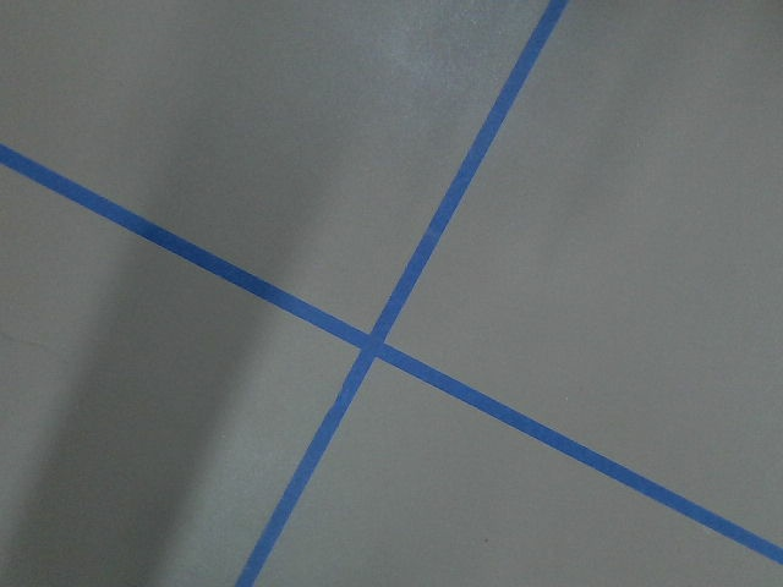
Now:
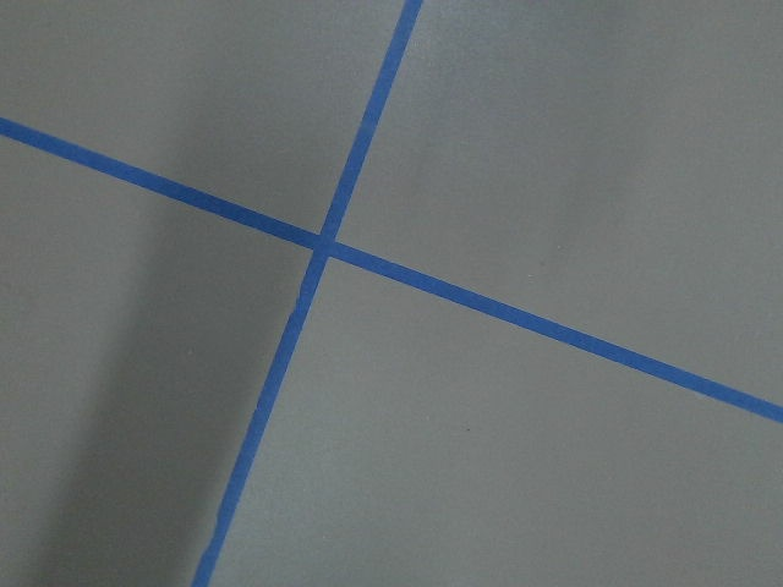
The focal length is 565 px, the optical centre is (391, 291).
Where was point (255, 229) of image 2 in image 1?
[305, 321]
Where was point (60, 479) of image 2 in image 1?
[73, 549]
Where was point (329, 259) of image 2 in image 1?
[376, 360]
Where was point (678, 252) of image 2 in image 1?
[709, 393]
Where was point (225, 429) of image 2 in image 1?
[249, 516]
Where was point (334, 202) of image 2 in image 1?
[388, 304]
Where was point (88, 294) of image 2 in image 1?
[126, 366]
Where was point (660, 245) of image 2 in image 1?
[693, 384]
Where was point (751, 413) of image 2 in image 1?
[751, 551]
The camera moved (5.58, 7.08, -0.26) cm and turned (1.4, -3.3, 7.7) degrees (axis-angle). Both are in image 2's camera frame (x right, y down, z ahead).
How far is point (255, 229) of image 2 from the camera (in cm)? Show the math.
In image 1: (305, 321)
Lens distortion: small
Corrected for the turn = (305, 321) rotated by (-1.4, 3.3, -7.7) degrees = (344, 344)
Disparity in y = 344 - 229 = 115 px
Pixels from centre = 344 - 291 = 53 px
Depth = (focal length · move down - pixels from centre · move ahead) / disparity = (565 · 7.08 - 53 · (-0.26)) / 115 = (4000.2 - (-13.78)) / 115 = 4013.98 / 115 = 34.9 cm
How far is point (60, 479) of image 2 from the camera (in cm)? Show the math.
In image 1: (73, 549)
Lens distortion: small
Corrected for the turn = (73, 549) rotated by (-1.4, 3.3, -7.7) degrees = (148, 596)
Disparity in y = 596 - 479 = 117 px
Pixels from centre = 596 - 291 = 305 px
Depth = (focal length · move down - pixels from centre · move ahead) / disparity = (565 · 7.08 - 305 · (-0.26)) / 117 = (4000.2 - (-79.3)) / 117 = 4079.5 / 117 = 34.9 cm
